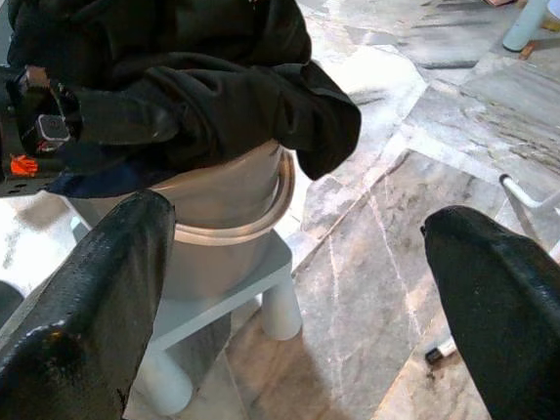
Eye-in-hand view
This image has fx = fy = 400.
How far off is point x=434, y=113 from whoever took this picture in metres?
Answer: Approx. 1.174 meters
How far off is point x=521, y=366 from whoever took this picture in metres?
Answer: Approx. 0.068 meters
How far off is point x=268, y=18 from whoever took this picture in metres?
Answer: Approx. 0.359 meters
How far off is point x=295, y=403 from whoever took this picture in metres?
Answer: Approx. 0.709 meters
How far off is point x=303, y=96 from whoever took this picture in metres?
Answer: Approx. 0.353 meters
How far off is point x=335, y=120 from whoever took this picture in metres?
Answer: Approx. 0.375 meters
